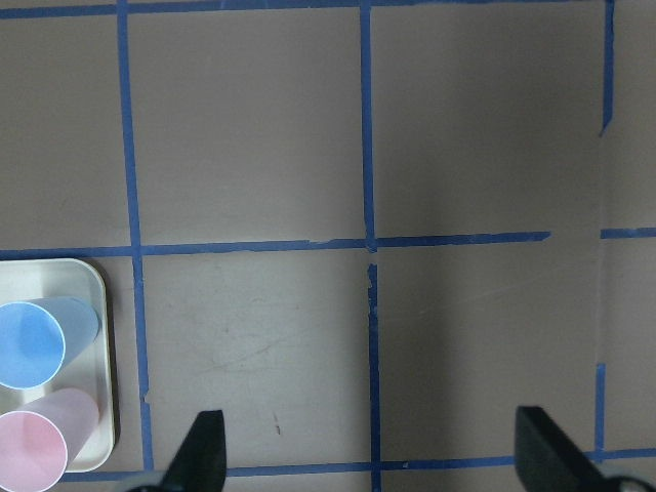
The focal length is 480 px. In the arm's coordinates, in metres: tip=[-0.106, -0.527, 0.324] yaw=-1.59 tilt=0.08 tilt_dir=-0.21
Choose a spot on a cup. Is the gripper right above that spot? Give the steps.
Cup: pixel (46, 332)
Spot straight below the gripper: (341, 291)
Error right in the image ≈ -0.295 m
Error up in the image ≈ -0.032 m
Image right, in the arm's axes = (cos(yaw), sin(yaw)) = (cos(-1.59), sin(-1.59)) = (-0.019, -1.000)
Image up, in the arm's axes = (-sin(yaw), cos(yaw)) = (1.000, -0.019)
Move = error right × image right + error up × image up = -0.295 × (-0.019, -1.000) + (-0.032) × (1.000, -0.019) = (-0.026, 0.296) m
Goal = tip + move = (-0.106, -0.527) + (-0.026, 0.296) = (-0.132, -0.231) m
Distance to move = √((-0.026)² + 0.296²) = 0.297 m
Lined up (within 0.02 m)? 0.297 ≥ 0.02, so no
